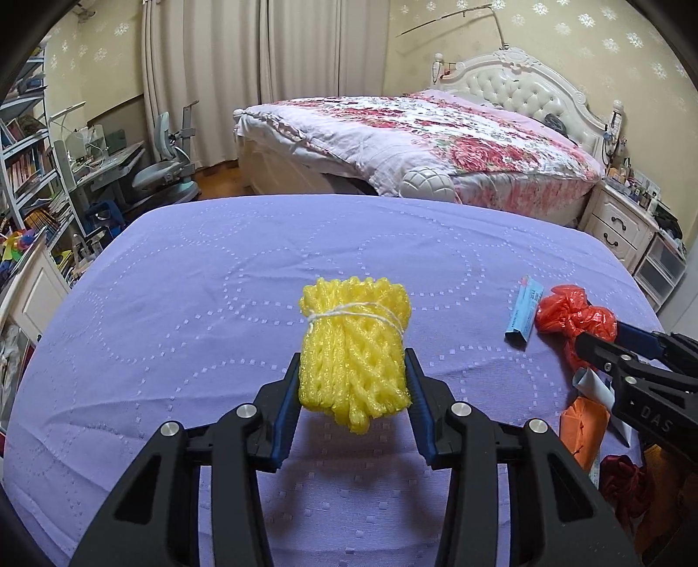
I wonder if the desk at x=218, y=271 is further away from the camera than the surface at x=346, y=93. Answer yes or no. no
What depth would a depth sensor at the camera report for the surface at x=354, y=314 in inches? about 4in
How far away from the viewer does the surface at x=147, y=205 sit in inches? about 62in
